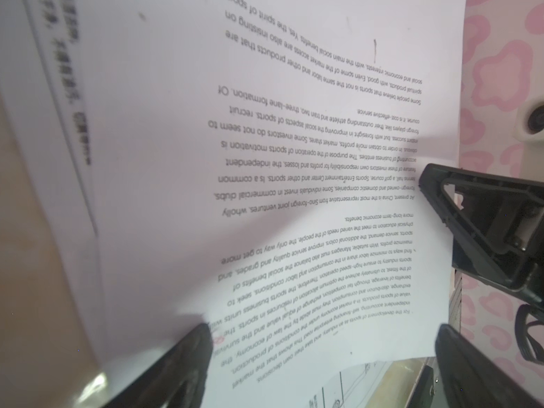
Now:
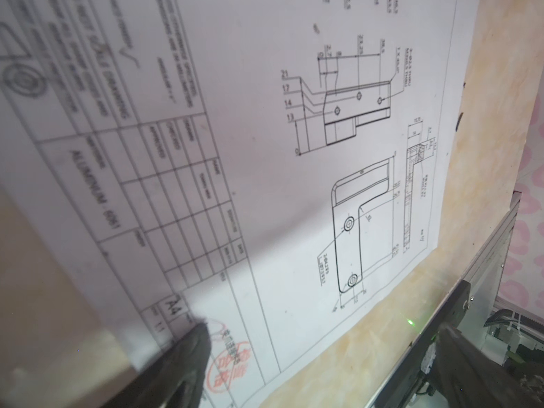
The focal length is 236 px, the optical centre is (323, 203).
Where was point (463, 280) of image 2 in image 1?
[426, 366]
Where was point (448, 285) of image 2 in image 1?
[414, 374]
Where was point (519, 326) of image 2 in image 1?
hidden
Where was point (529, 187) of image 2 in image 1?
hidden
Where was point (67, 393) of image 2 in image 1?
out of view
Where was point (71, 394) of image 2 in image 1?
out of view
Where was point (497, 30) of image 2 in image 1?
hidden
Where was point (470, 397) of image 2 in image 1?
on the gripper
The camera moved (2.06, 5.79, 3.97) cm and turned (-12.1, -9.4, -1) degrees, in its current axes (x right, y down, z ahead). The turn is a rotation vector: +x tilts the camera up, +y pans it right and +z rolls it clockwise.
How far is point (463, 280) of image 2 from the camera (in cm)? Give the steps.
Same point in image 1: (426, 366)
Lens distortion: small, but non-square pixels can throw off triangulation
Depth by eye ≈ 32.2 cm
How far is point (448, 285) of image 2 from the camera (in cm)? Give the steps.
Same point in image 1: (414, 374)
Lens distortion: small, but non-square pixels can throw off triangulation
Depth by eye ≈ 29.1 cm
